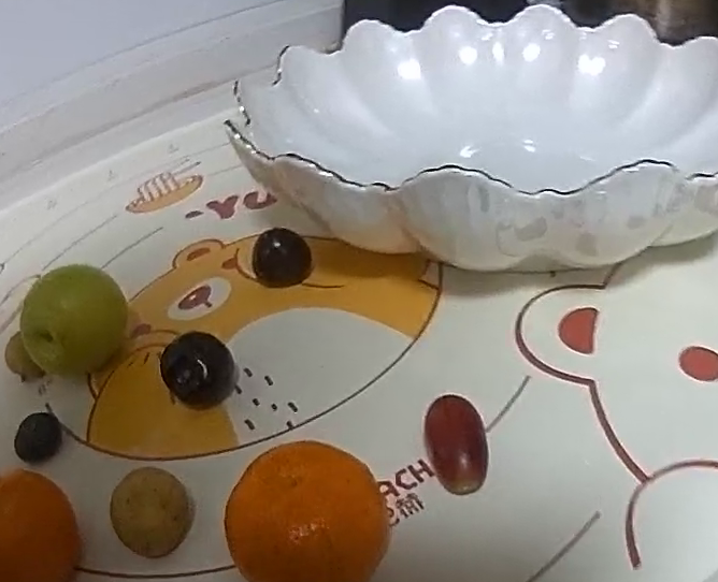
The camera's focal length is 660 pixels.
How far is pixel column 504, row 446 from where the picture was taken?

0.212 m.

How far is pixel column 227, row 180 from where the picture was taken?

0.420 m.

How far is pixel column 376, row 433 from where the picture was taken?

0.226 m.

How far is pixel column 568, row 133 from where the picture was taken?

0.392 m.

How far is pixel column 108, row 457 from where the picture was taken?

0.239 m.

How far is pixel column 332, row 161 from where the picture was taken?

0.375 m.

